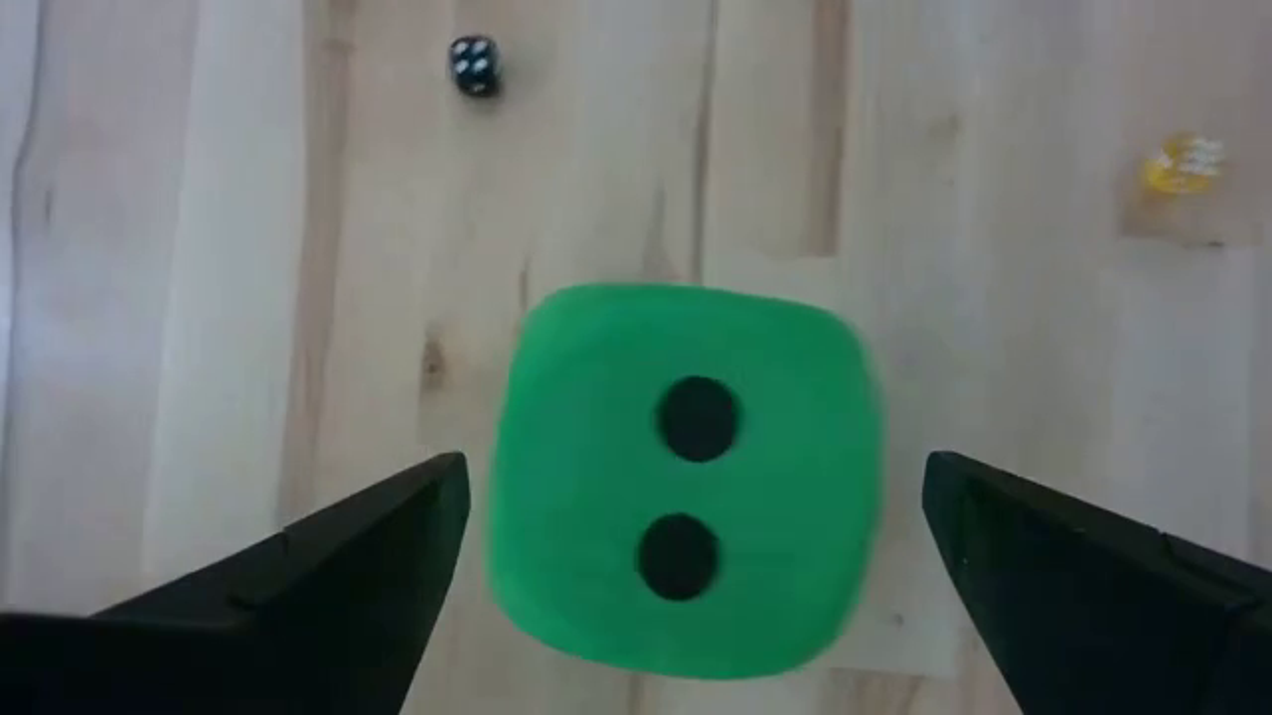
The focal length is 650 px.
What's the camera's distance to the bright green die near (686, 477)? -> Roughly 12.5 centimeters from the viewpoint.
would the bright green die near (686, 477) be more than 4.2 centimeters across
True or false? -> true
